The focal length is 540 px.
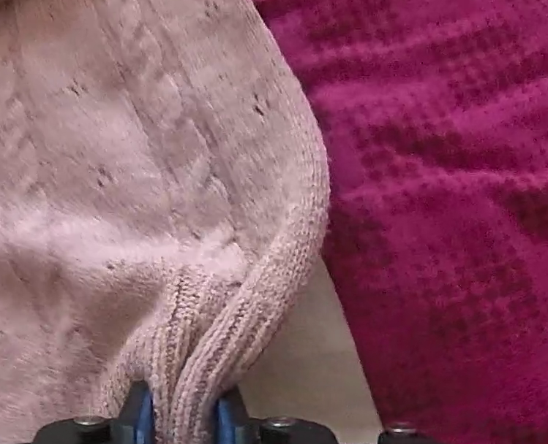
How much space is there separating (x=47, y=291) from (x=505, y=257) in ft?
0.567

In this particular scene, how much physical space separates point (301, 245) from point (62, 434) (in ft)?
0.263

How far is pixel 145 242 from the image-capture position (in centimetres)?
19.8

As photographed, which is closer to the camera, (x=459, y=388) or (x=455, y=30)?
(x=459, y=388)

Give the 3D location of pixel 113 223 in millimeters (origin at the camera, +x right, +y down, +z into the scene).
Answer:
(-61, 0, 205)

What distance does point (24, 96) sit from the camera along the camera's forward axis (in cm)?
23.3

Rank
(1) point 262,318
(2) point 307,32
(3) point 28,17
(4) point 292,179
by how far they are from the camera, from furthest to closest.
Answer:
(3) point 28,17, (2) point 307,32, (4) point 292,179, (1) point 262,318

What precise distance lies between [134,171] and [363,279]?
0.097m

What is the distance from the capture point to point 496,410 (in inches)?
6.72

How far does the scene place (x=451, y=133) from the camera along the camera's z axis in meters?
0.198

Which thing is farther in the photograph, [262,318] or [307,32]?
[307,32]

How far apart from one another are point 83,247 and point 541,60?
0.657 ft

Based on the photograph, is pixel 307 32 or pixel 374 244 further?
pixel 307 32

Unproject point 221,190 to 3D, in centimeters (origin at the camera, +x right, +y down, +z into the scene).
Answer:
(-1.9, -1.2, 20.1)

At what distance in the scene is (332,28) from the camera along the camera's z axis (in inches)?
8.60

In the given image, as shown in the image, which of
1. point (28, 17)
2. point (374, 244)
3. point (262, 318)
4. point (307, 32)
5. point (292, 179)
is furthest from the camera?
point (28, 17)

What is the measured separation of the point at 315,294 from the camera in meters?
0.190

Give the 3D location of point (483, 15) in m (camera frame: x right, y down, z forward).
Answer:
(0.091, -0.087, 0.208)

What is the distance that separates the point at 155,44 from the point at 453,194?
0.448 ft

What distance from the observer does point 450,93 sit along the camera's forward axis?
0.203 m

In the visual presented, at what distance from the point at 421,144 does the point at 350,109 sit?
3.1cm

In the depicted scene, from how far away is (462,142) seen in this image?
0.645 ft

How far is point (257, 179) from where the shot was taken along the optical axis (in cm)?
19.8
